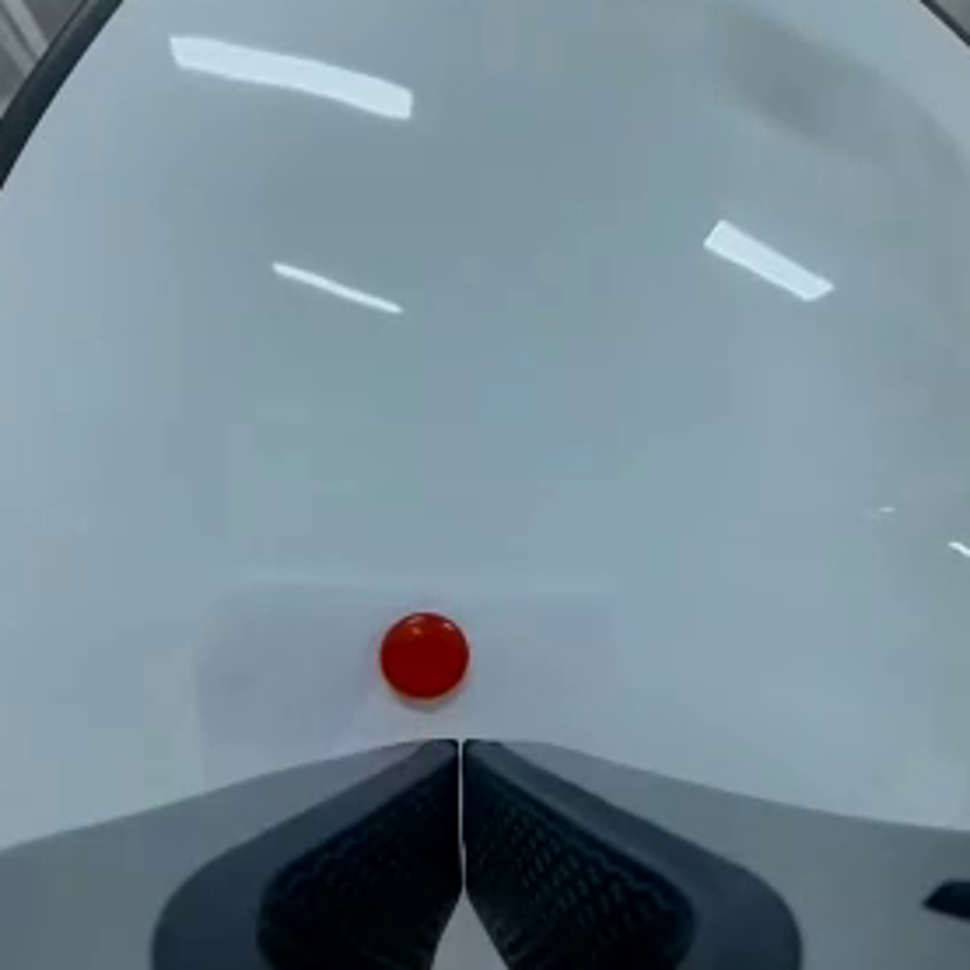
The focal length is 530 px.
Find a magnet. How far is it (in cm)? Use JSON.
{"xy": [421, 656], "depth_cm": 17.6}
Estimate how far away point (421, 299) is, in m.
0.178
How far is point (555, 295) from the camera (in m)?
0.187
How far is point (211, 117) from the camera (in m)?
0.165
